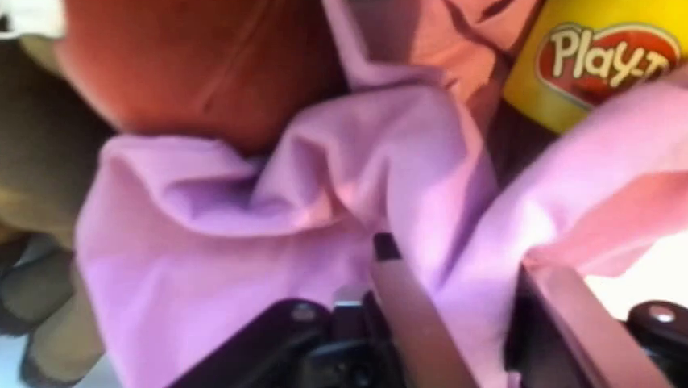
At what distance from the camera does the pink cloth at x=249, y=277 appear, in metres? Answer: 0.149 metres.
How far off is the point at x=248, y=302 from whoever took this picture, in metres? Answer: 0.150 metres.
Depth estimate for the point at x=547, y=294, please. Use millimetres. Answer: 122 millimetres.
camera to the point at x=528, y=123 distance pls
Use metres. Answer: 0.169 metres.
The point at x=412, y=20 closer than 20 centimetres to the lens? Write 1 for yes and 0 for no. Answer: 1
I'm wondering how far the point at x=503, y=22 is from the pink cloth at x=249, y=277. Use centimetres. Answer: 9.4 centimetres.
